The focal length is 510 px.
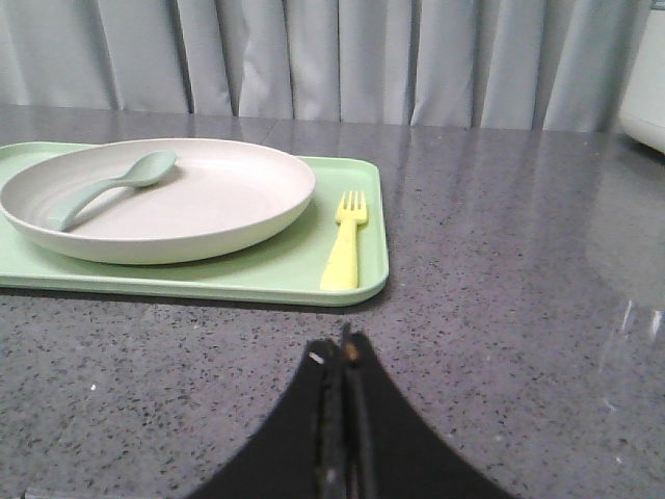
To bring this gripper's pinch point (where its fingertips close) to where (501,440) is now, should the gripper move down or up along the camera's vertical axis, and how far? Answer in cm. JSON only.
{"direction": "down", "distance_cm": 5.1}

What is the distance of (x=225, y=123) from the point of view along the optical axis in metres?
0.707

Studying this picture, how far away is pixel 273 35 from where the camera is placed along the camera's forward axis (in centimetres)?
70.0

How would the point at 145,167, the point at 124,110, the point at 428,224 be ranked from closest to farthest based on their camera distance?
1. the point at 428,224
2. the point at 145,167
3. the point at 124,110

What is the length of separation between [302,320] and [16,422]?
138 millimetres

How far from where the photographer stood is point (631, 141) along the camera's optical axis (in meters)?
0.684

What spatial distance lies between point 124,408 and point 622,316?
270mm

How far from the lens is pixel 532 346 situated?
269 millimetres

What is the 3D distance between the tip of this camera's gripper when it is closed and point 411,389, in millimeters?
131

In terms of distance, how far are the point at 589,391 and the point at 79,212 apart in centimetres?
36.0

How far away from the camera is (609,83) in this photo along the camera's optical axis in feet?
2.302

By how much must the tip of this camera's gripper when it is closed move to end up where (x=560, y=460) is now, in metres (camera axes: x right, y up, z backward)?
(0.088, -0.056, -0.087)

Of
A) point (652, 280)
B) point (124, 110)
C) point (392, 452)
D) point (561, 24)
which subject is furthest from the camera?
point (124, 110)

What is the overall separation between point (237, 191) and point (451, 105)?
0.391 meters

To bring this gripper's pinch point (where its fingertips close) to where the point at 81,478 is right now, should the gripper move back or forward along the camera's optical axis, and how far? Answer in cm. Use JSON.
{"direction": "forward", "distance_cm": 7.3}

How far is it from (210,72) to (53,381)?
57.9 centimetres

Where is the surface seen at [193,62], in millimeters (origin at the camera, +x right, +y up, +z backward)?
(-190, 245, -724)

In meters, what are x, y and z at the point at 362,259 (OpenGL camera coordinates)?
(0.022, -0.015, -0.347)

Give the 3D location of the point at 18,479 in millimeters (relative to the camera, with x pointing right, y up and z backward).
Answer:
(-113, -88, -187)

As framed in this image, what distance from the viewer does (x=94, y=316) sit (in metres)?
0.281

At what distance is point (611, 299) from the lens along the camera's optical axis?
0.314m

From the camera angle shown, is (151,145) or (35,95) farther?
(35,95)

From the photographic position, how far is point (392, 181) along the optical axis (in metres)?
0.508

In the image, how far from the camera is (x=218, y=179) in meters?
0.485

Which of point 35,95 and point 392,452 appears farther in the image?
point 35,95

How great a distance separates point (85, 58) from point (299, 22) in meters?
0.308
